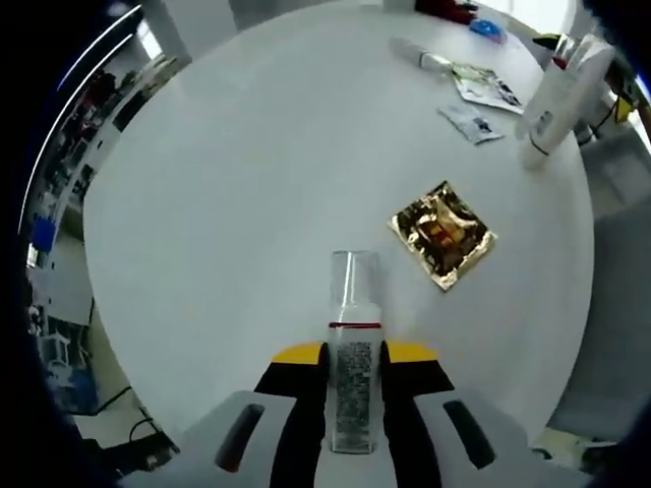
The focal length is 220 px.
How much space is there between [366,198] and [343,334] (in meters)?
0.10

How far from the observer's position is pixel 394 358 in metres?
0.09

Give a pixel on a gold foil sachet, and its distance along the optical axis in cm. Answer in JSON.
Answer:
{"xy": [442, 234], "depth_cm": 14.7}

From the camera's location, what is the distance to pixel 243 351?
0.13m

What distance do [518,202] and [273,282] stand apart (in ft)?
0.73

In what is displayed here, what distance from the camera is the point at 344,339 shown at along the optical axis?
104 mm

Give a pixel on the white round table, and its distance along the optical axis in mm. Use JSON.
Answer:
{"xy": [234, 193], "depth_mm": 171}

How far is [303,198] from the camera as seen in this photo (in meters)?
0.16

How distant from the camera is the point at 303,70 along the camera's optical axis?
0.23 meters

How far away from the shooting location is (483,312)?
0.422 ft

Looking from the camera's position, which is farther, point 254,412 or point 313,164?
point 313,164

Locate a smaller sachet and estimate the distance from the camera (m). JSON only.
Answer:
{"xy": [470, 122], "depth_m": 0.177}

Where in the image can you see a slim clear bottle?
(354, 297)

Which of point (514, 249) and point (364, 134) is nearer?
point (514, 249)

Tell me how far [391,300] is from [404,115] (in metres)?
0.18

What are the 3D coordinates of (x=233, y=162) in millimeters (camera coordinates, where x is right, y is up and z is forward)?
(-114, 89, 183)

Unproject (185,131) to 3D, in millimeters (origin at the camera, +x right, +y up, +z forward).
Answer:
(-240, 178, 217)

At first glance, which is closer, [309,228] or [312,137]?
[309,228]

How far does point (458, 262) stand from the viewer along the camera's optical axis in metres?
0.14

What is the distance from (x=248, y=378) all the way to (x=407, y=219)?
167 millimetres

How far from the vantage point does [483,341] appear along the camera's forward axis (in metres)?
0.12
